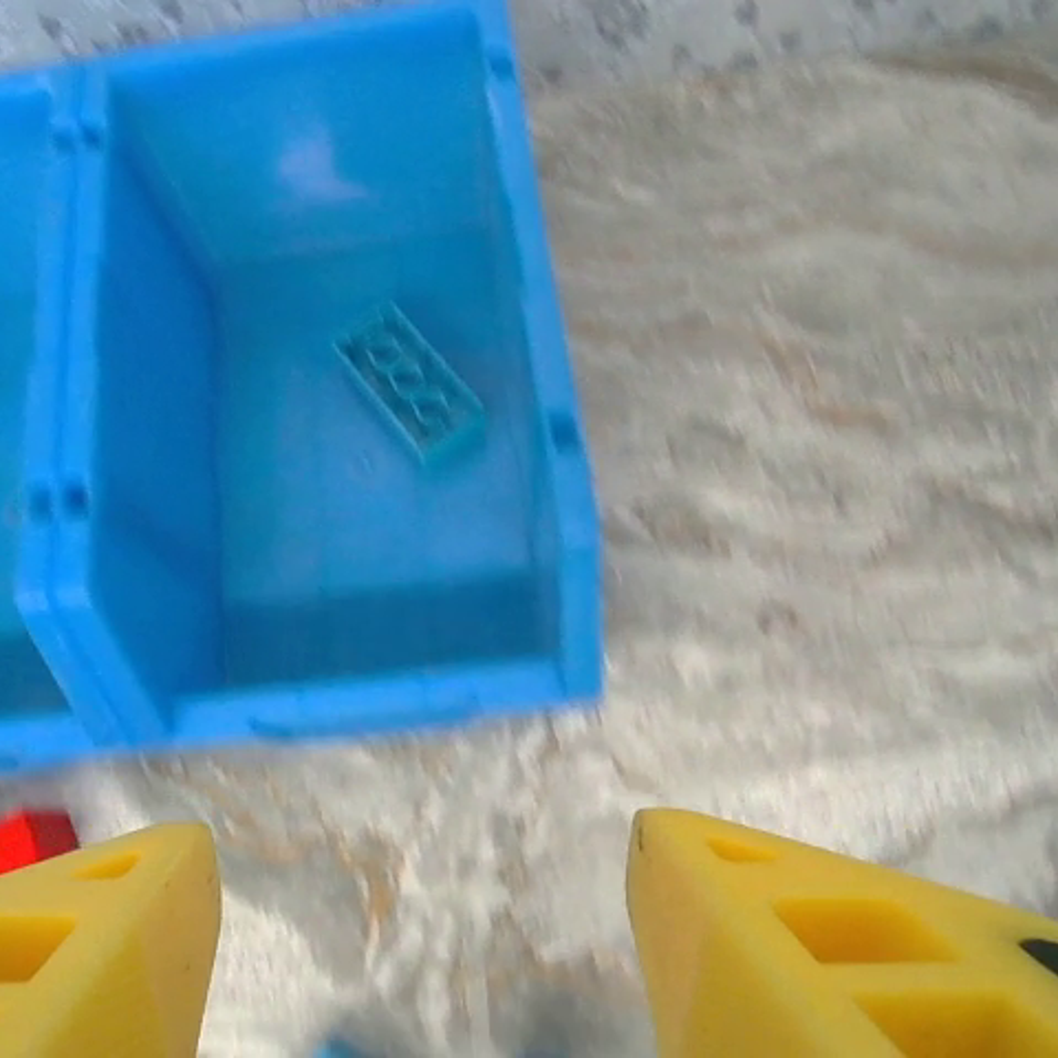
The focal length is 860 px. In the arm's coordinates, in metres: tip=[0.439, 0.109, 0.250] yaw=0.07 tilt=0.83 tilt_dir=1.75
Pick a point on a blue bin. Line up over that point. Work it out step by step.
Blue bin: at (58, 552)
Spot straight below the gripper: (501, 865)
Offset right in the picture ≈ -0.116 m
Offset up in the picture ≈ 0.084 m
Picture right, in the arm's axes = (cos(yaw), sin(yaw)) = (cos(0.07), sin(0.07)) = (0.998, 0.070)
Picture up, in the arm's axes = (-sin(yaw), cos(yaw)) = (-0.070, 0.998)
Move = offset right * picture right + offset up * picture up = -0.116 * (0.998, 0.070) + 0.084 * (-0.070, 0.998) = (-0.122, 0.076) m
Goal = tip + move = (0.439, 0.109) + (-0.122, 0.076) = (0.317, 0.185) m
Length of the move = sqrt((-0.122)^2 + 0.076^2) = 0.144 m
Lined up already (within 0.02 m)? 0.144 >= 0.02, so no
